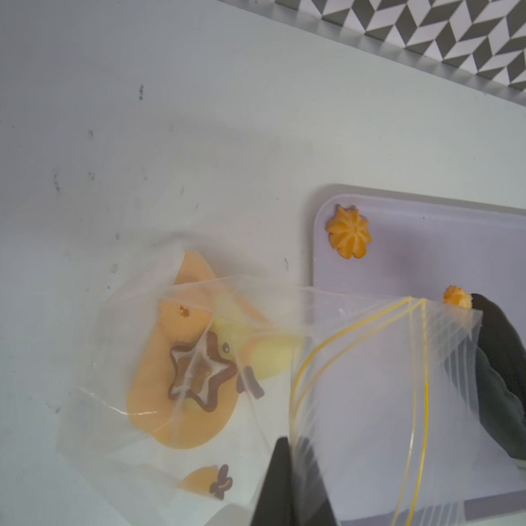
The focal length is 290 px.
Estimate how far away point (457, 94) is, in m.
0.348
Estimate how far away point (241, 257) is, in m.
0.255
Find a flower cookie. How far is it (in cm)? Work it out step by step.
Pixel: (348, 231)
Opposite edges: (329, 220), (367, 243)
Span in pixels = √((367 − 329)² + (243 − 220)²) = 44 px
True span ≈ 4.2 cm
Depth = focal length × true span / span in pixels = 290 × 4.2 / 44 = 27.7 cm
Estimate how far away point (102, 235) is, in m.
0.230
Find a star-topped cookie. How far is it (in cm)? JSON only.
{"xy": [198, 373], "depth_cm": 21.3}
